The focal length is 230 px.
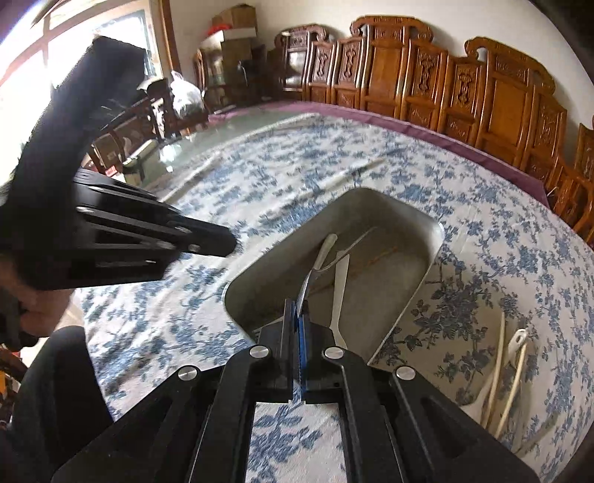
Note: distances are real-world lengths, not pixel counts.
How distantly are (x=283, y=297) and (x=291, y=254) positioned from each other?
0.04 meters

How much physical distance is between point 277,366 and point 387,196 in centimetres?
22.5

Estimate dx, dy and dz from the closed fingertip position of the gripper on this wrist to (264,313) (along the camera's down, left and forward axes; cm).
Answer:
(2.4, 3.1, 8.7)

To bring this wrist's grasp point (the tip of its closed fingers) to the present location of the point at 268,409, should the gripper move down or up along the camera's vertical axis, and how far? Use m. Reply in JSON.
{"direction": "down", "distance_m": 0.093}

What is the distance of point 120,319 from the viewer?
0.708 ft

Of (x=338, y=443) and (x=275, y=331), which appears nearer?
(x=275, y=331)

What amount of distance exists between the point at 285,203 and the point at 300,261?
0.406 feet

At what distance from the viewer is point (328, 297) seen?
223mm

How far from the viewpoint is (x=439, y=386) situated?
14.6cm

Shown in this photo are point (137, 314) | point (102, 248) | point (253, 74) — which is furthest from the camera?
point (253, 74)

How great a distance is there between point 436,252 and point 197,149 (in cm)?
63.4

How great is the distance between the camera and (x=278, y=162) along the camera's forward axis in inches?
17.22

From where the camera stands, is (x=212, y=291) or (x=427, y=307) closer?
(x=427, y=307)

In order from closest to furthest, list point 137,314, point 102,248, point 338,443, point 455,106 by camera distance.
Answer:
point 102,248 → point 338,443 → point 137,314 → point 455,106

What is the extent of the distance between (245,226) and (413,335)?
0.25 metres

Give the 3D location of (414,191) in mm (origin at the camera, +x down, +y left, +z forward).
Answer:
(-100, -198, 337)

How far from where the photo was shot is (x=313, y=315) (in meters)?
0.21

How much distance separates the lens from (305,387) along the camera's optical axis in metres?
0.07

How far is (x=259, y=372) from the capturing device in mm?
74

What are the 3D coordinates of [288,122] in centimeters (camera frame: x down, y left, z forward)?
(-39.9, 2.3, 63.3)

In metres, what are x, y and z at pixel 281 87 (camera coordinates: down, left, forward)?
(-1.272, 0.107, 1.457)

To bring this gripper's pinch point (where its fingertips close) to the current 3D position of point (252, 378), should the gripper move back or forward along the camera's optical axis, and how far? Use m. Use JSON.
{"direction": "back", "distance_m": 0.061}

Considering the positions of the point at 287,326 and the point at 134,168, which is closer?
the point at 287,326

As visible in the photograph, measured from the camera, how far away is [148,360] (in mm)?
183

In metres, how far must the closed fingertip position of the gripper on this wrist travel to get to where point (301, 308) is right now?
0.02

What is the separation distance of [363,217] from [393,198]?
49mm

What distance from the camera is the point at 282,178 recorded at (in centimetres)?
38.8
